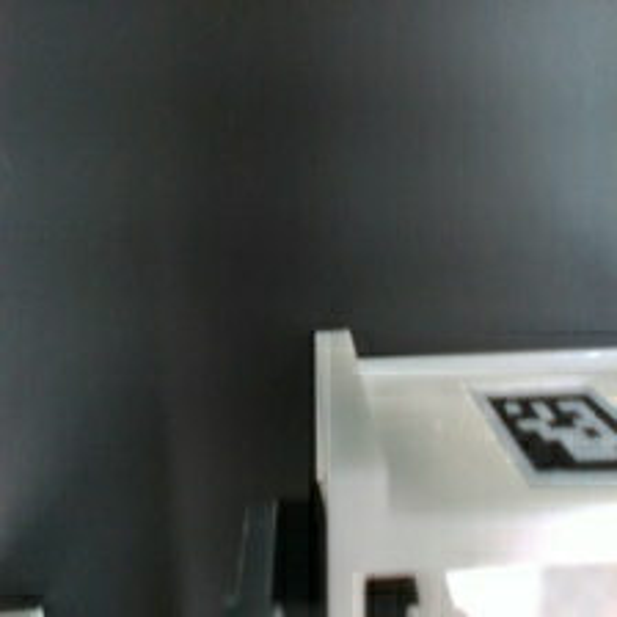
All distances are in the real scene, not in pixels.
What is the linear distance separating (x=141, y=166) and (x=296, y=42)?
0.04 metres

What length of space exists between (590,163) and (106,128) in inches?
4.10

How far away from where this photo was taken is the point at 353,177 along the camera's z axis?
94 millimetres

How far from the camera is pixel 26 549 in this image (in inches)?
4.01

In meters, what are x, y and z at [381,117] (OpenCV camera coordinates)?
(0.015, -0.023, 0.093)

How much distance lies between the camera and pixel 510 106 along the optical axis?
0.09 meters

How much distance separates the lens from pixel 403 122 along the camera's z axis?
0.09m

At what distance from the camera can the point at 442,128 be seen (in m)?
0.09

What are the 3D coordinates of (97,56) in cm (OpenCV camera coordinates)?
(-4.4, -2.9, 9.0)

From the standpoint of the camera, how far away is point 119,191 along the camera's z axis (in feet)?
0.30

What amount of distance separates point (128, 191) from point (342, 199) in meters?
0.05

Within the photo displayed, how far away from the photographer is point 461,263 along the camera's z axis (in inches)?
3.82

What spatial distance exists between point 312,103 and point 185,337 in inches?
1.59

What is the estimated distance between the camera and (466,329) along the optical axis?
0.323 ft

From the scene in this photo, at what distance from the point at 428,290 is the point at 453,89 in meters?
0.03

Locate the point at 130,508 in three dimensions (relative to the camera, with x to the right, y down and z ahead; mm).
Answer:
(-42, 27, 101)

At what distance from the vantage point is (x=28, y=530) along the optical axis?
3.99 inches
